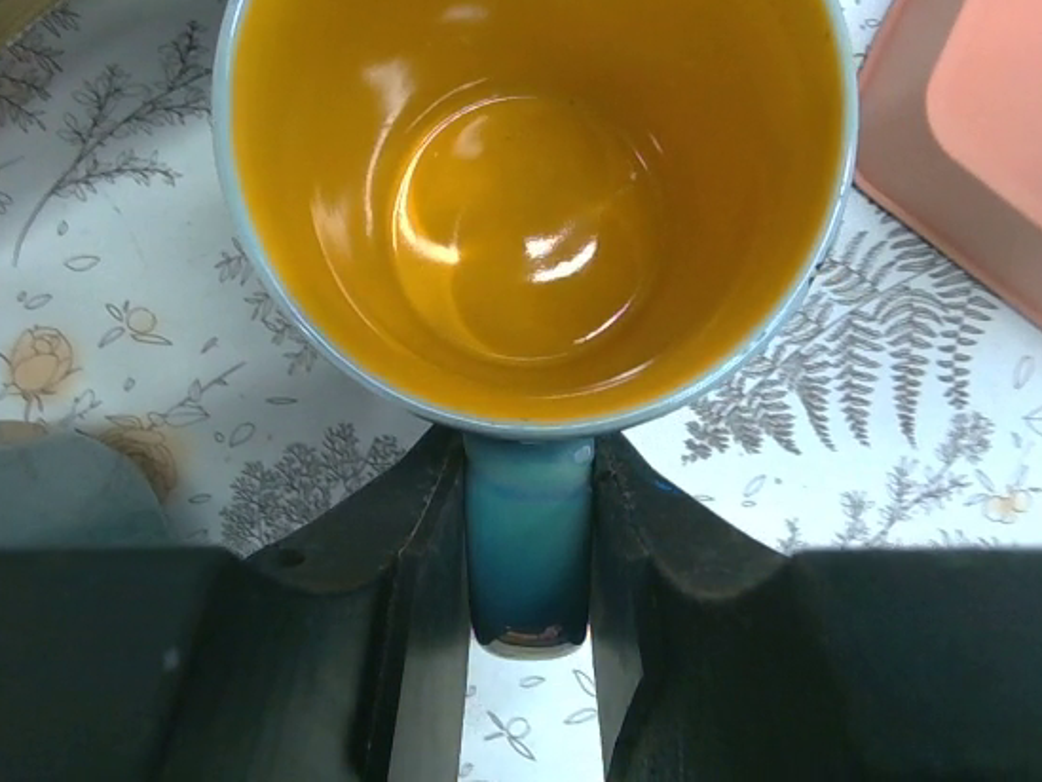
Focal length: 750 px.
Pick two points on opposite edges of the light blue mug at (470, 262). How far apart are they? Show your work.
Actual size ≈ 7.4 cm
Edges: (255, 262), (818, 262)
Size in the image = 818 − 255 = 563 px
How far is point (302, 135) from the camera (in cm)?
11.3
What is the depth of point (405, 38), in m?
0.126
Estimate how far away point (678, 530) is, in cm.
8.5
